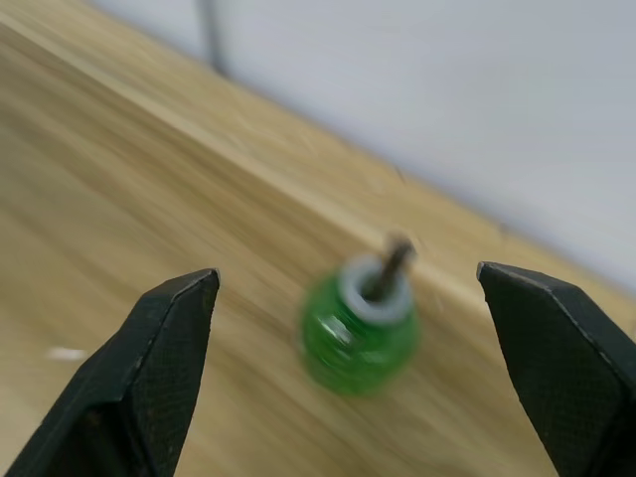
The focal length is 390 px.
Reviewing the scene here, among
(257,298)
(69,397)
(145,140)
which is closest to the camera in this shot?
(69,397)

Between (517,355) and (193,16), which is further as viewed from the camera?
(193,16)

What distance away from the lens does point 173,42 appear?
0.287 metres

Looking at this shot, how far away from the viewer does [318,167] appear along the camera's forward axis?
23.2cm

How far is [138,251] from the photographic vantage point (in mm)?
177

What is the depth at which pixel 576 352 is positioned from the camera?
0.216 ft

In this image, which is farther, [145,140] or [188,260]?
[145,140]

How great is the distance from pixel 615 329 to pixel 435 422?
9.4 centimetres

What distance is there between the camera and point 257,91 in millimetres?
268

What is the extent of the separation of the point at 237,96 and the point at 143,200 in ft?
0.347

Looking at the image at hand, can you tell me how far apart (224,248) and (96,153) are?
0.096m

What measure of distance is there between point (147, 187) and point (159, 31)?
15.8cm

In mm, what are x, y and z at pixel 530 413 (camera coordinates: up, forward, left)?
(-35, 76, -42)

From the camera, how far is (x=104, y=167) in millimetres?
205

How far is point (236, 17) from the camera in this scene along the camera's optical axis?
0.775ft

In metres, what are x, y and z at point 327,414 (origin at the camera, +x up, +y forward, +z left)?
(-0.065, 0.143, -0.003)

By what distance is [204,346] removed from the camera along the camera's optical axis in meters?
0.091

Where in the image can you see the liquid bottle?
(359, 333)
